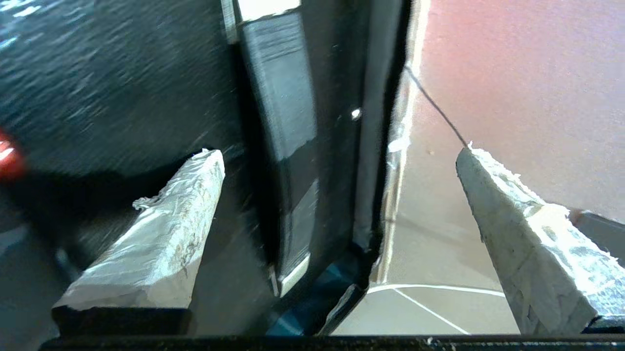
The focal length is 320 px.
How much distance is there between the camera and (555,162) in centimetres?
38.4

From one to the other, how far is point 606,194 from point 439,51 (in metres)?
0.263

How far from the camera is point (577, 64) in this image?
32.5 centimetres

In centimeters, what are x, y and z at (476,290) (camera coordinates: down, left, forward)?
(21.0, -30.0, 57.4)

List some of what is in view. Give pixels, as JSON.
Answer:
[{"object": "handle", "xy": [278, 146]}]

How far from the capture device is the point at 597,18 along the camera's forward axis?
30.0cm

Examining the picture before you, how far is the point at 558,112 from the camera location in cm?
35.7

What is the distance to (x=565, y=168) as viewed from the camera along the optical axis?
378mm

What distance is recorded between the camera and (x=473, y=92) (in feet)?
1.363

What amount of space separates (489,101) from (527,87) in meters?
0.046

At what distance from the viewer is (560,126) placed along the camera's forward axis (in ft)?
1.187

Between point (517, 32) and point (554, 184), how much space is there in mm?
194

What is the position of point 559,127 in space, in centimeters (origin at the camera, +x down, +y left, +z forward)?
(-5.8, -28.7, 36.3)

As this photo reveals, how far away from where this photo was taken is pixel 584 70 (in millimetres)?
324
